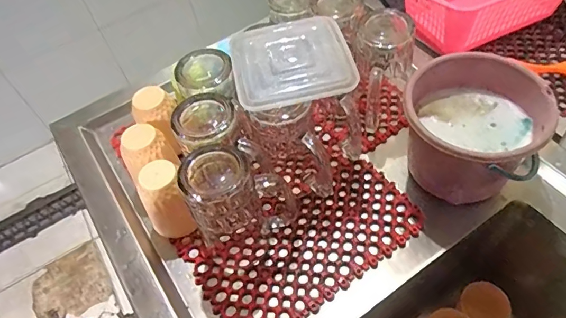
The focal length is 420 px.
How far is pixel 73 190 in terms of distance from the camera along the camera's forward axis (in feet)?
5.988

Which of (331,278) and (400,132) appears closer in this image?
(331,278)

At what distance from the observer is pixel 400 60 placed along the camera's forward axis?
585 mm

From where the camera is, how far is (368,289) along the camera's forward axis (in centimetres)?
52.3

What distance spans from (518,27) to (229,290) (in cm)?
67.4

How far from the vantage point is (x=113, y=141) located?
2.349 ft

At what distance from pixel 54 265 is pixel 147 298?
1.300 meters

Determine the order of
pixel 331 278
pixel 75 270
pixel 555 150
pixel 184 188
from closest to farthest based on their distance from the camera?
pixel 184 188 → pixel 331 278 → pixel 555 150 → pixel 75 270

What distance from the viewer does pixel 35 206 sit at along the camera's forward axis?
179.2 cm

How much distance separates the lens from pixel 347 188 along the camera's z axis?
613 millimetres

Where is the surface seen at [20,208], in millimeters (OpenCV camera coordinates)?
(-1098, 210, 1807)

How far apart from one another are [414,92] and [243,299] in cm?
36.1

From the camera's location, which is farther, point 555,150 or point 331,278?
point 555,150

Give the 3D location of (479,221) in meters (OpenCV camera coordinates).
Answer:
(0.268, 0.085, 0.568)

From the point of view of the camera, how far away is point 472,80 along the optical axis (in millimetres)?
578

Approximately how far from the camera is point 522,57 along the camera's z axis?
2.384 ft

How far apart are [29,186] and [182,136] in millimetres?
1814

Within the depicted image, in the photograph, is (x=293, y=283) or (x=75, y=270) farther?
(x=75, y=270)

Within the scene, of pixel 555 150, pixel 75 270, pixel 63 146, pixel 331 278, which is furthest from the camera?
pixel 75 270

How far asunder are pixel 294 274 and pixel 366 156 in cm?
21.4

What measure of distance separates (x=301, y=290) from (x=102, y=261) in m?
1.306

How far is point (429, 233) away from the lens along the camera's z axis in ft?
1.866

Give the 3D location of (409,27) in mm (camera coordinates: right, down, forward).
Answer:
(167, -174, 560)
